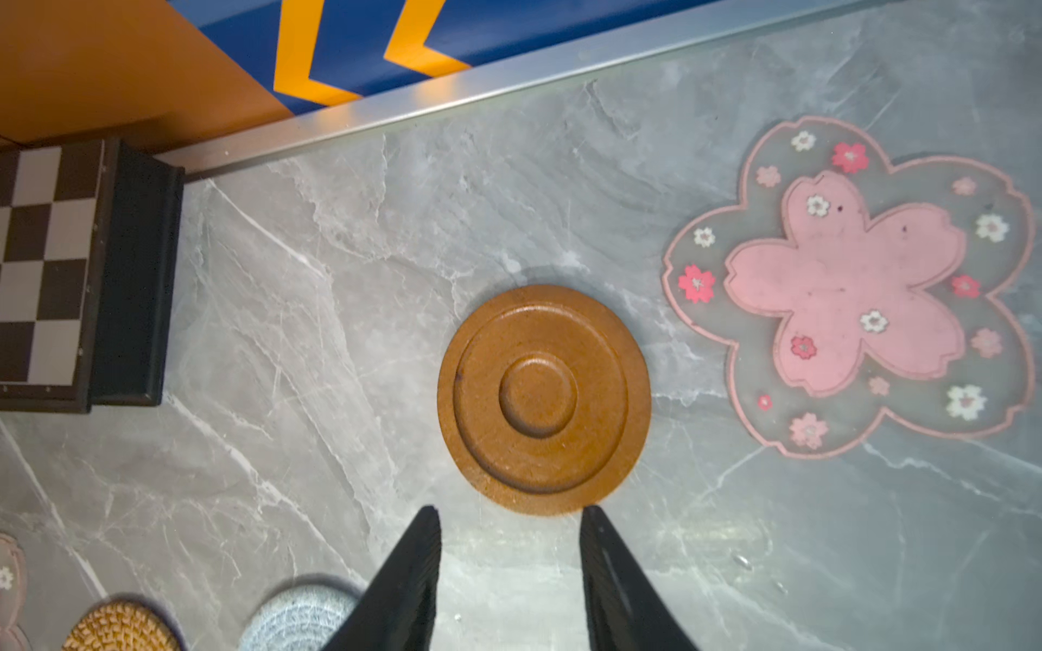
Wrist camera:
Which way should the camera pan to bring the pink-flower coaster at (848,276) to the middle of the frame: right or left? right
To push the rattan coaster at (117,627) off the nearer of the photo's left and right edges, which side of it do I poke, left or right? right
